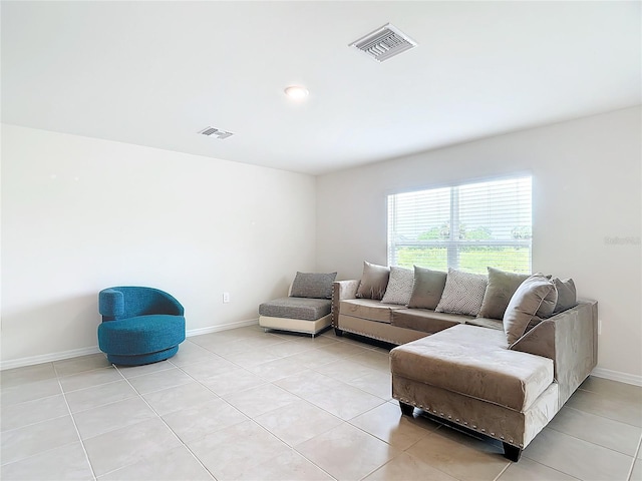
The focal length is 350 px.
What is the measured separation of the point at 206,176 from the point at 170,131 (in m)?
1.09

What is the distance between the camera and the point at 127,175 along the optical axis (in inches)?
160

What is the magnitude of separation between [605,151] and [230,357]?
409cm

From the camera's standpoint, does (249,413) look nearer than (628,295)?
Yes

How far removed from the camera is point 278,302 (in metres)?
4.71

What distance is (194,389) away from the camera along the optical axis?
288 centimetres

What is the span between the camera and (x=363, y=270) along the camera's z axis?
4793mm

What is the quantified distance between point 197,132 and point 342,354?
112 inches

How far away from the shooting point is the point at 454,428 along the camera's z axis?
7.41 ft

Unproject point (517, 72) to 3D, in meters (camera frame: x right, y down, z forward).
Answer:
(1.34, -1.15, 2.38)

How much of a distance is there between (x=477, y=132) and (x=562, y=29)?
5.84 ft

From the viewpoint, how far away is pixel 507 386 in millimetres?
1885

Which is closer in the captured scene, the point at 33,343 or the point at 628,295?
the point at 628,295

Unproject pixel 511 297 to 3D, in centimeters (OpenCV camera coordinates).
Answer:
(171, 51, 313)

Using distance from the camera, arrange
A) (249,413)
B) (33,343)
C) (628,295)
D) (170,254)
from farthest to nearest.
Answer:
(170,254)
(33,343)
(628,295)
(249,413)

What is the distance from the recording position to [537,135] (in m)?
3.49

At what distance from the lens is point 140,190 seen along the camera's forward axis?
13.6 ft

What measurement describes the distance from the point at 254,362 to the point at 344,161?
2933 millimetres

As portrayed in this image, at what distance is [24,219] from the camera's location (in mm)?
3449

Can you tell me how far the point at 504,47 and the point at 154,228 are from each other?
12.9 ft

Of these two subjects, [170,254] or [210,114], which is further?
[170,254]

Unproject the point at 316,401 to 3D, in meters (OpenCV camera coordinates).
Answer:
(-0.03, 1.23, 2.65)

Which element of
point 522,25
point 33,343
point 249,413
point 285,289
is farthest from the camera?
point 285,289
